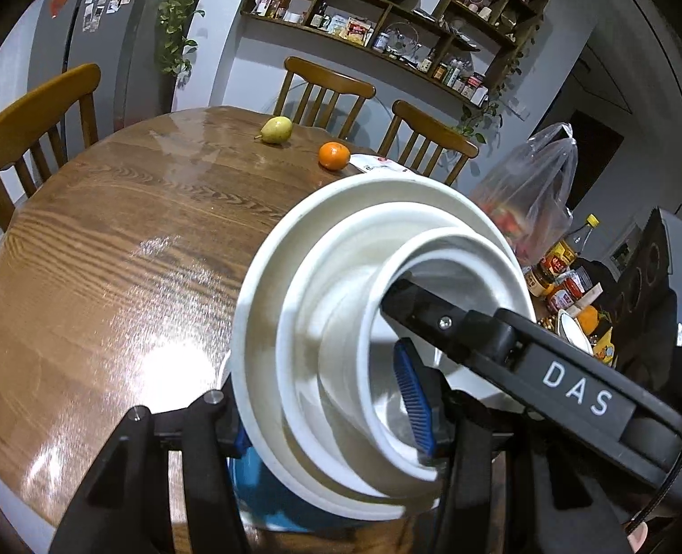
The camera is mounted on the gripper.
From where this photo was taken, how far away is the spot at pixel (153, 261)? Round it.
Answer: 23 cm.
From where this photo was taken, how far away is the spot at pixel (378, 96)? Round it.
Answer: 121 cm.
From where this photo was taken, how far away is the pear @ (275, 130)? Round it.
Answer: 46 cm.
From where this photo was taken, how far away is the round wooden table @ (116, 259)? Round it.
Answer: 21 cm.
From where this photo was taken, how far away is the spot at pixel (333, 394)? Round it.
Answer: 9 cm.
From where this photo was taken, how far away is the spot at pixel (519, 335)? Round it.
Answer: 6 cm.
